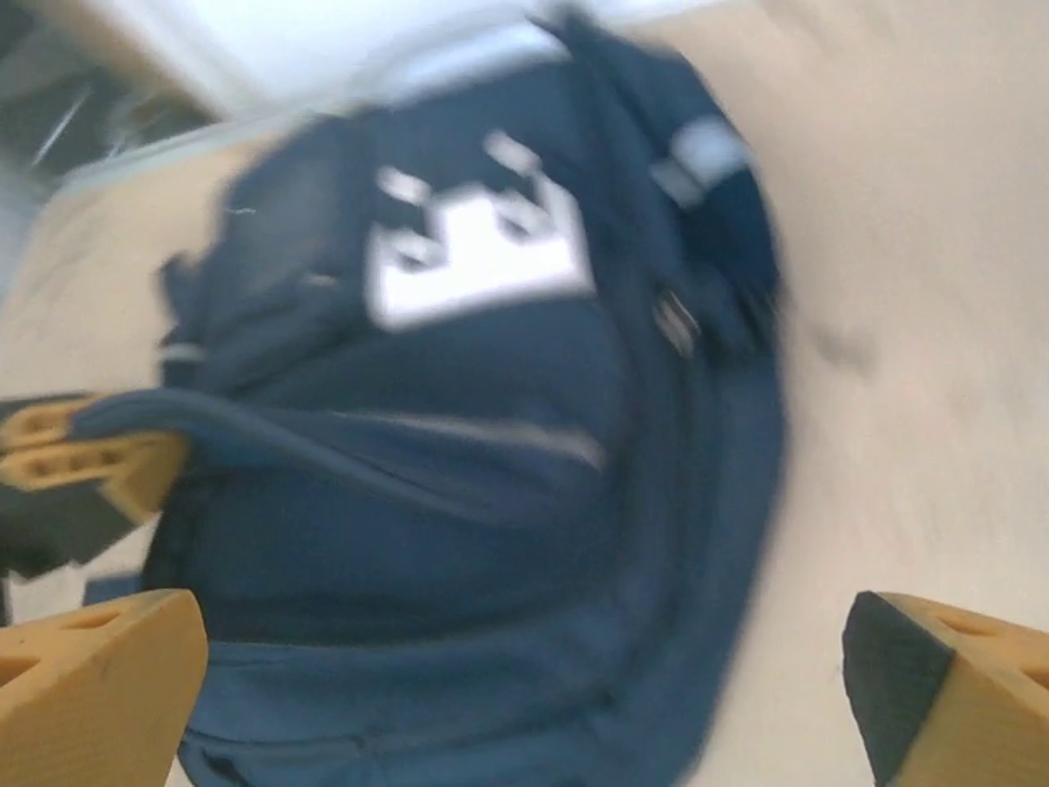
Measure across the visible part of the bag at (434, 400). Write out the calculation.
Physical span ≈ 28.9 cm
Endpoints: (102, 400), (779, 400)
Span in pixels = 779 - 102 = 677 px
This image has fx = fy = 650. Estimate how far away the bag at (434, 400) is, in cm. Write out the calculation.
Distance from the camera = focal length * physical span / span in pixels = 650 * 28.9 / 677 = 27.7 cm
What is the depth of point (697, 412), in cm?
28.2
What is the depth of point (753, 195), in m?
0.305
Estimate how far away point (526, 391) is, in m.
0.291
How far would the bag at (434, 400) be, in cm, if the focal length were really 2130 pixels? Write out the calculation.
Distance from the camera = focal length * physical span / span in pixels = 2130 * 28.9 / 677 = 90.9 cm
